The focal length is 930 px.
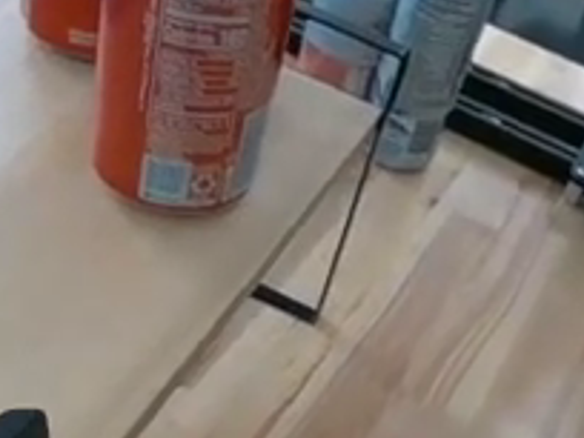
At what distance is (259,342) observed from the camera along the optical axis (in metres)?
0.52

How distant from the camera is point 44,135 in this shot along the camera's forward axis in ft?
1.24

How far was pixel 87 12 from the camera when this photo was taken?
0.40 meters

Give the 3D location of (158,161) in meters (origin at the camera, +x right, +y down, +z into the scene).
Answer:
(-0.048, -0.020, 0.337)

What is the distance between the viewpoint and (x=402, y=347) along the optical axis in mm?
536

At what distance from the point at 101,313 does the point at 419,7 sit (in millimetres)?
349

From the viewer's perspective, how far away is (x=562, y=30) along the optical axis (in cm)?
244.7

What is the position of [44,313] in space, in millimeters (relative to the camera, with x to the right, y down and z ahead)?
(-83, 32, 310)

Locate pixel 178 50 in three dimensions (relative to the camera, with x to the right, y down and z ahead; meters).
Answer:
(-0.037, -0.054, 0.307)

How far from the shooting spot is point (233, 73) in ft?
1.03

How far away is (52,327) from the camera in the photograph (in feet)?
1.00

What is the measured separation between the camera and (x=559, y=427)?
0.51m

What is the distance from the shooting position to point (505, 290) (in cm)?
59.4
